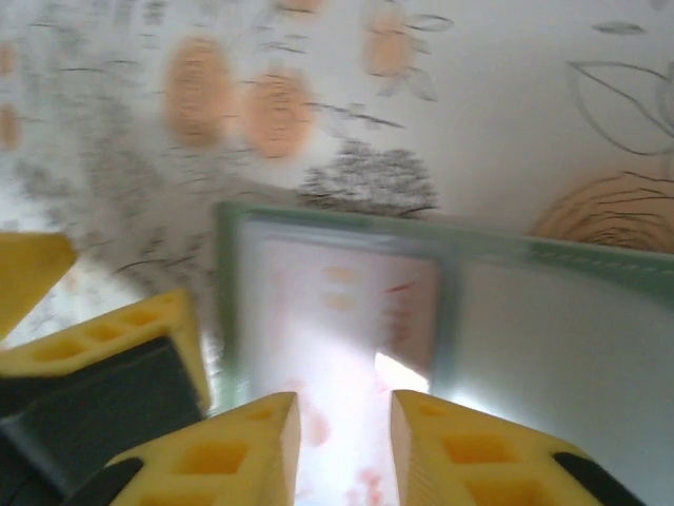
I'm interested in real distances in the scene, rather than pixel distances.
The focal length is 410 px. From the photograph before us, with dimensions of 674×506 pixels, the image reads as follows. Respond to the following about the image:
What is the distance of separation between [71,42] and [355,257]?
7.35 inches

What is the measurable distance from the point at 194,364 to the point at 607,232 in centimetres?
10.9

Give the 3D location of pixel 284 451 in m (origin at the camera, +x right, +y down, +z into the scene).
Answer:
(-0.010, 0.036, 0.075)

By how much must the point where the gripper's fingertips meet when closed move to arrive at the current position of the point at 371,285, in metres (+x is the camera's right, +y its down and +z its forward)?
(0.008, -0.026, 0.027)

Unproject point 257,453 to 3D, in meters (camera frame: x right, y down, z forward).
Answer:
(-0.013, 0.032, 0.065)

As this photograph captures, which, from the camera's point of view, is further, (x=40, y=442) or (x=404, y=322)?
(x=404, y=322)

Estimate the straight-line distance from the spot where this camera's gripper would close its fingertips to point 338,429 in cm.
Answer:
4.4

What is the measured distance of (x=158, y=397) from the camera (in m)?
0.104

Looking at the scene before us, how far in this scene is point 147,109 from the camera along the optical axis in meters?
0.171

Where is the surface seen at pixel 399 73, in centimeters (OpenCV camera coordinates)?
(1.6, -4.8, 11.0)

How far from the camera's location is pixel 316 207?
5.11 inches

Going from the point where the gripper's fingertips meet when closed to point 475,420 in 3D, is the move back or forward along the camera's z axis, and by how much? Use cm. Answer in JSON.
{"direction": "back", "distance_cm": 1.9}

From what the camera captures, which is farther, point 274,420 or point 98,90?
point 98,90

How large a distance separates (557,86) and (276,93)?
0.082 metres

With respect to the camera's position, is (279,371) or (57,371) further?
(279,371)

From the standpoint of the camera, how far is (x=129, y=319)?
11.6 cm

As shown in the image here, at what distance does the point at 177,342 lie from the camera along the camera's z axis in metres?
0.111

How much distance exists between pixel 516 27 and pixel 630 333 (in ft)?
0.238

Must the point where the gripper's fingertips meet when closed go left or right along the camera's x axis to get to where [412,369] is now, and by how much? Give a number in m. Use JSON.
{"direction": "right", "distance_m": 0.019}

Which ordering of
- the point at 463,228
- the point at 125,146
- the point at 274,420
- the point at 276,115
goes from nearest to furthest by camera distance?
the point at 274,420
the point at 463,228
the point at 276,115
the point at 125,146

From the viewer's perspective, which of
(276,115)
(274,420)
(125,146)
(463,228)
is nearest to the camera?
(274,420)

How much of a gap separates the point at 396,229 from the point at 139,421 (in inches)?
3.22

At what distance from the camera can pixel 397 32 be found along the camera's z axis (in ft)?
0.355

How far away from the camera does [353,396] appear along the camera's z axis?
128mm

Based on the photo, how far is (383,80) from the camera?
112mm

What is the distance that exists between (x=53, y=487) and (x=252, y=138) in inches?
4.29

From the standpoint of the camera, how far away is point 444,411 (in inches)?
3.08
